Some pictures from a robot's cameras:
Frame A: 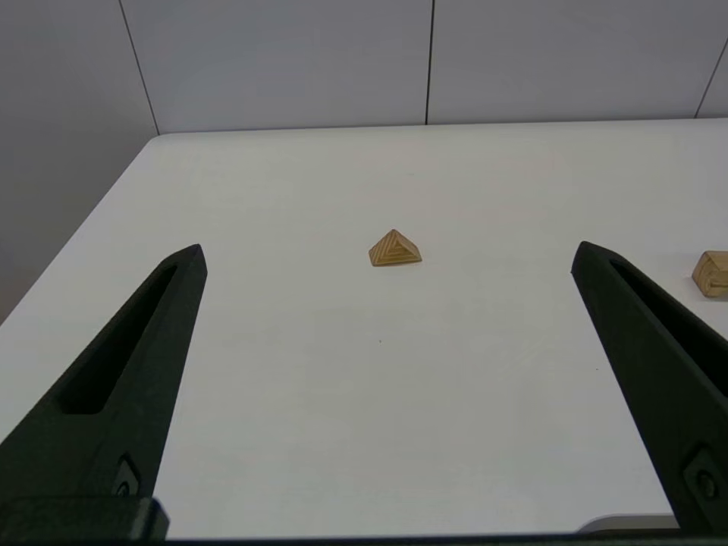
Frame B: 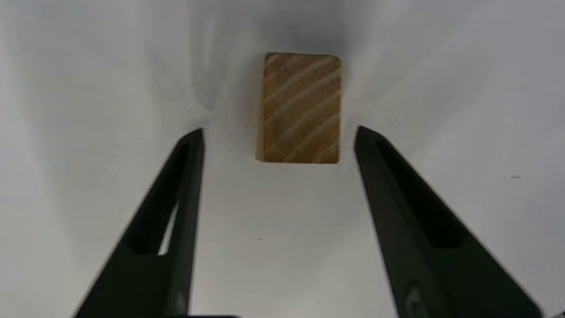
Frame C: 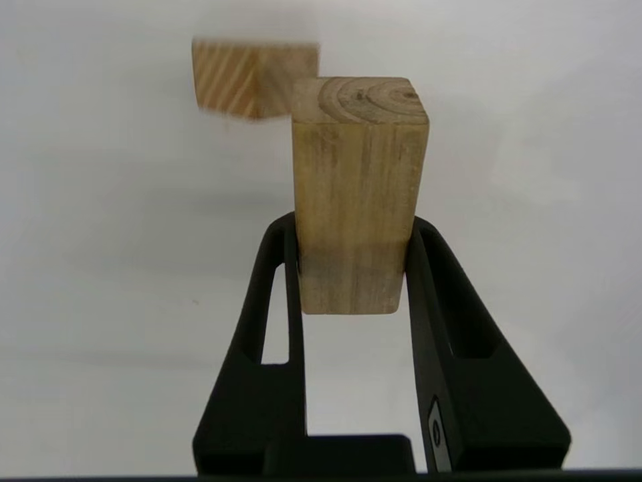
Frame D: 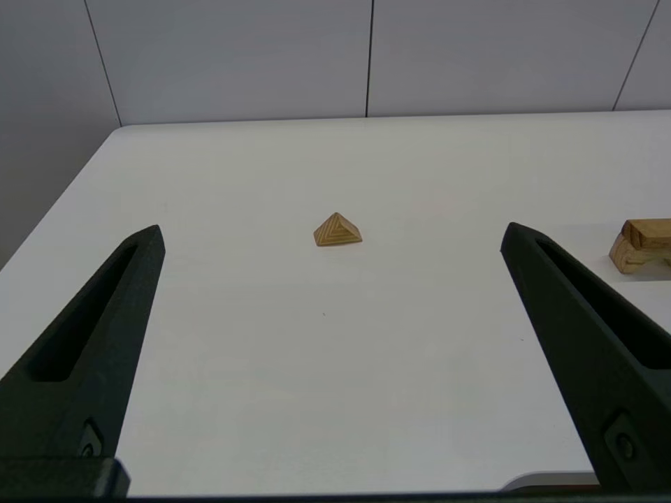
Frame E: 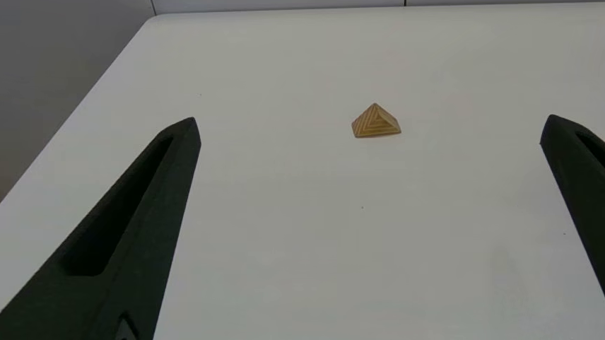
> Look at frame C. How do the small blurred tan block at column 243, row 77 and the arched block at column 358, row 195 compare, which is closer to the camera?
The arched block
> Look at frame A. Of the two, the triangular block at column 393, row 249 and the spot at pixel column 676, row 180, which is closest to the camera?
The triangular block at column 393, row 249
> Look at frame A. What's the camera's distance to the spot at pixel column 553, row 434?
320 mm
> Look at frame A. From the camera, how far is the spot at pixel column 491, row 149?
648 mm
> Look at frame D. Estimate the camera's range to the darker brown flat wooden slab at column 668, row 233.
412 mm
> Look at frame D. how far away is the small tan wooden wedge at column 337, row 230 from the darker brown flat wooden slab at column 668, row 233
294 mm
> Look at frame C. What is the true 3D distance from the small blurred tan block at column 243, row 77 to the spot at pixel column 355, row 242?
80 mm
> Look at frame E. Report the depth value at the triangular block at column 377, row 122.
453 mm
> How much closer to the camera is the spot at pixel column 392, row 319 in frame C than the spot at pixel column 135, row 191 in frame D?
308 mm
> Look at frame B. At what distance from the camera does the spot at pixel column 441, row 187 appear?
175 mm
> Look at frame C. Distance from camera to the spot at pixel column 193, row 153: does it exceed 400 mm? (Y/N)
N
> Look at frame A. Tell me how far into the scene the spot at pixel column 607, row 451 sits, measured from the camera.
311 mm
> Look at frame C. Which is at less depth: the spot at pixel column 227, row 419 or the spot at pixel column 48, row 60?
The spot at pixel column 227, row 419
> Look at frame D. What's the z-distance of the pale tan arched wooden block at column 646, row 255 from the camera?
422 mm
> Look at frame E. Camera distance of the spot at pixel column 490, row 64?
542 mm
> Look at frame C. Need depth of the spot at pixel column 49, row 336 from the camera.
217 mm
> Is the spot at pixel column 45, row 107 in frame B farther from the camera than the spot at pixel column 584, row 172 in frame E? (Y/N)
Y
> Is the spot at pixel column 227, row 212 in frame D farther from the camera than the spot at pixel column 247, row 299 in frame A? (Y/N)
Y
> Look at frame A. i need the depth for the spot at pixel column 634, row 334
98 mm
